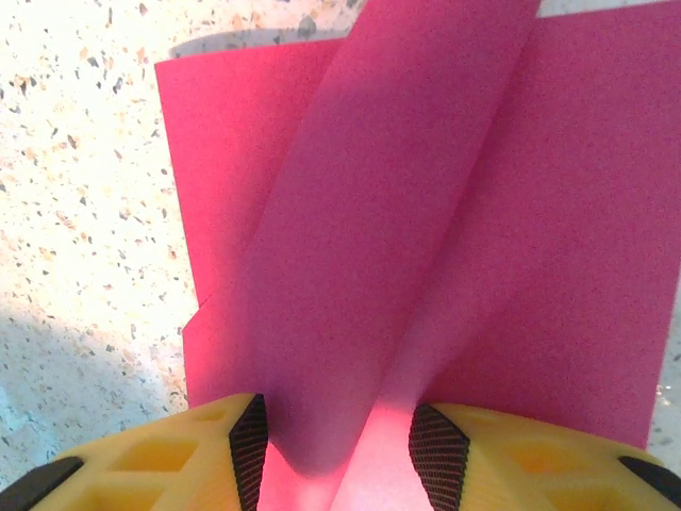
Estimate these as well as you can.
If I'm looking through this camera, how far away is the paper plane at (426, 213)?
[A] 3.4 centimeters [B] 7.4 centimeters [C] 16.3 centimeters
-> [B]
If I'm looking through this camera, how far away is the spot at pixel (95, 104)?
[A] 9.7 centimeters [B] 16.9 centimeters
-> [A]
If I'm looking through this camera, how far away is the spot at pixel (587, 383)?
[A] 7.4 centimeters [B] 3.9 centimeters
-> [A]
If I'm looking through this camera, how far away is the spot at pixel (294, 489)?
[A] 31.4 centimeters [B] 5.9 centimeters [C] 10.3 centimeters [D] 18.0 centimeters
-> [C]
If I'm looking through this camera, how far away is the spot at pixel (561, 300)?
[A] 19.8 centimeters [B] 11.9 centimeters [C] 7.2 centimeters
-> [C]
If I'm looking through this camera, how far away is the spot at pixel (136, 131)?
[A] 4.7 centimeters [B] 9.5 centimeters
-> [B]
